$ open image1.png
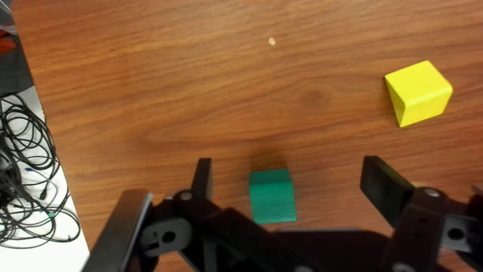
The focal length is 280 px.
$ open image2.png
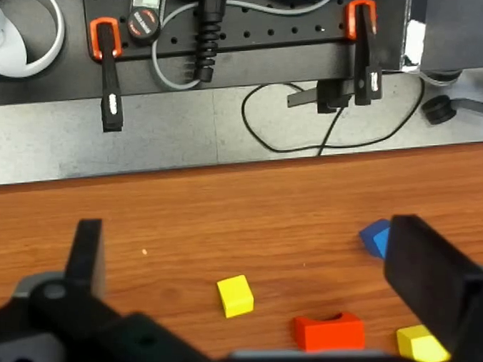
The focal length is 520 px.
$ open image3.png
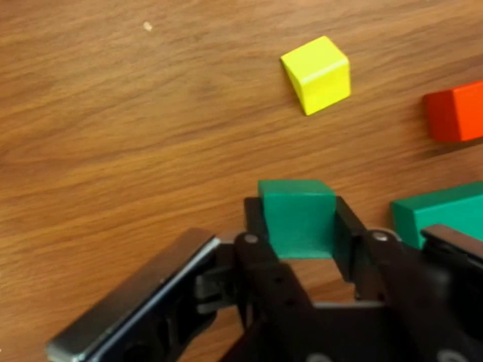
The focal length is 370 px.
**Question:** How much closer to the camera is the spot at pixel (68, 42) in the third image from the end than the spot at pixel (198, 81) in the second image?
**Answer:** 32.1 cm

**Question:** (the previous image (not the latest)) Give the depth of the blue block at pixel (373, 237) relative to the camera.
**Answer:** 55.7 cm

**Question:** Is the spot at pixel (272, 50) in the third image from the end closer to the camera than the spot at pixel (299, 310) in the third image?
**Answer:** no

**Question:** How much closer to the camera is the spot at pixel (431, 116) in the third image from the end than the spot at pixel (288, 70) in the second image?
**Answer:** 38.3 cm

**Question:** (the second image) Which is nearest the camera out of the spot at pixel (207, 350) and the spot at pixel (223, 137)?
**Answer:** the spot at pixel (207, 350)

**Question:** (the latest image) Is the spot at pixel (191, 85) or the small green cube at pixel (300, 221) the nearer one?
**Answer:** the small green cube at pixel (300, 221)

